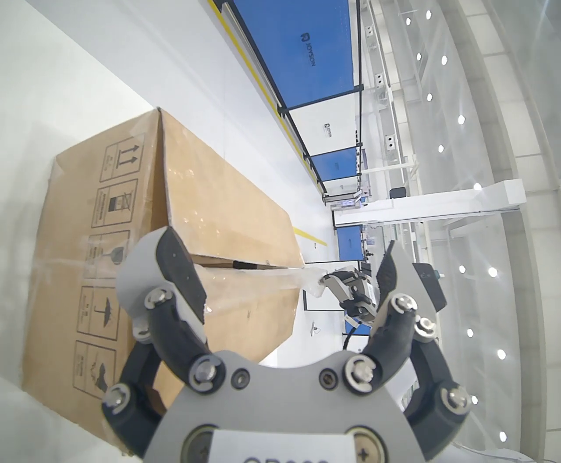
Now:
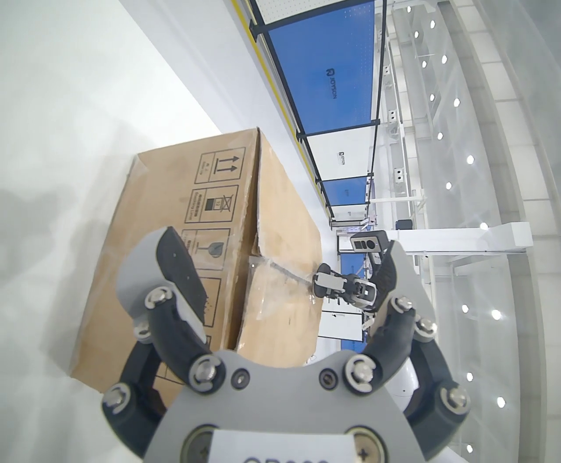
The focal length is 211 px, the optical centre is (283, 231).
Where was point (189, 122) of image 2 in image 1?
[119, 111]
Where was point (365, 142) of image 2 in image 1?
[350, 110]
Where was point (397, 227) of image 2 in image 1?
[391, 196]
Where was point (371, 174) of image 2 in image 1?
[359, 144]
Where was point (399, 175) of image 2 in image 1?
[391, 142]
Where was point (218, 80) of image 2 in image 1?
[182, 59]
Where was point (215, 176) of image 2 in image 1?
[117, 171]
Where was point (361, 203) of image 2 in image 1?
[353, 175]
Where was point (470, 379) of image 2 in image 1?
[470, 335]
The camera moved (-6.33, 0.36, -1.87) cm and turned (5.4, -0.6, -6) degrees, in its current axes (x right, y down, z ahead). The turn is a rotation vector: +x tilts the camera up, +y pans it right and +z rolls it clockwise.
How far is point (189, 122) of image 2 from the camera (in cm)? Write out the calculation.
In image 1: (119, 111)
Lens distortion: too large to triangulate
Estimated depth ≈ 31.5 cm
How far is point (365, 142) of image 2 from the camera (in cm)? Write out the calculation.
In image 1: (350, 110)
Lens distortion: small
With the camera's turn undone = (350, 110) rotated by (-5.4, 0.6, 6) degrees = (360, 142)
Parallax in x = 360 - 365 = -5 px, too small to triangulate
Estimated depth ≈ 277.6 cm
